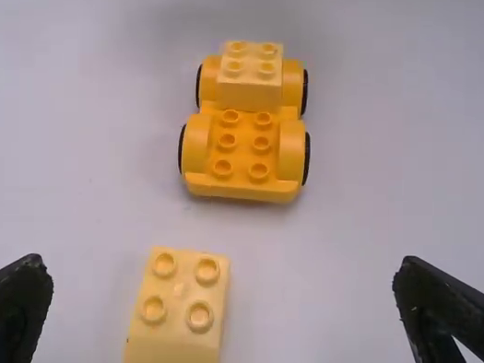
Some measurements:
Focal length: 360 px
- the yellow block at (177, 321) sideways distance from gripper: left 0.6 inches
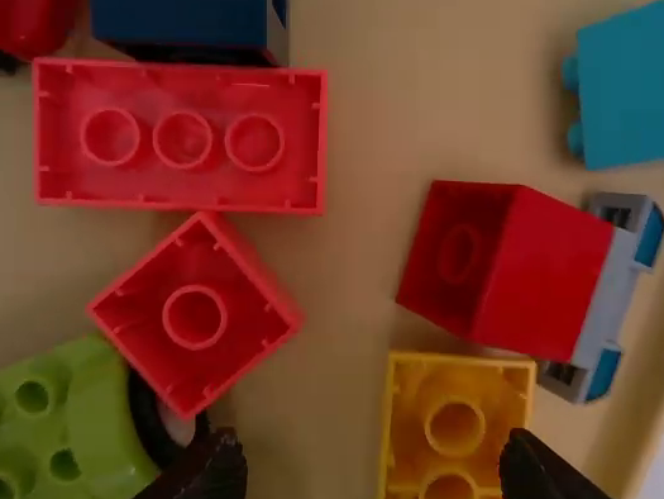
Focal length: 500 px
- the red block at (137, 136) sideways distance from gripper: left 2.0 inches
